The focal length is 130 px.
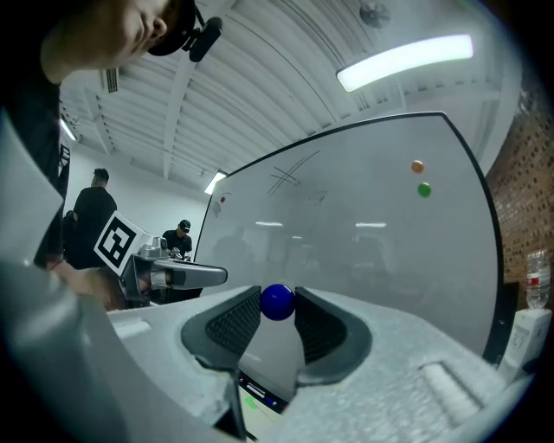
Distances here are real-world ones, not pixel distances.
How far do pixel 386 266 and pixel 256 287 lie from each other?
0.254m

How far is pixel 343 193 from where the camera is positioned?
30.7 cm

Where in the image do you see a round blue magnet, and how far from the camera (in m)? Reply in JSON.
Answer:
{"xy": [277, 301], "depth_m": 0.094}

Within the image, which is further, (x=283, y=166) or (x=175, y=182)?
(x=175, y=182)

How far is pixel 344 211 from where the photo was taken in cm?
29.3

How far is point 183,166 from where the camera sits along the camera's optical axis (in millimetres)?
2569

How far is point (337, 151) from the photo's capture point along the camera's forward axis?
0.352 meters

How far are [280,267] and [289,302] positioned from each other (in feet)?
0.860

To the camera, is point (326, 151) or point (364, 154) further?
point (326, 151)

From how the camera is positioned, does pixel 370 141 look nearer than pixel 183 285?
No

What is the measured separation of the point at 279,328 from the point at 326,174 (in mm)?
446

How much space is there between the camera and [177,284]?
13.8 centimetres

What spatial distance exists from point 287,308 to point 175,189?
13.467 ft

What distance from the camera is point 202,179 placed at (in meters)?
3.077

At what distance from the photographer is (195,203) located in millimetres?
3289

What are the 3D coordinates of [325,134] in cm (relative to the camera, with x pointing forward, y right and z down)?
(40.0, 16.8, -31.3)

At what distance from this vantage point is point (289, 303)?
95 millimetres

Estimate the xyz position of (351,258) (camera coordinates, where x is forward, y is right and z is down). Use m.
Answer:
(0.252, 0.158, 0.077)
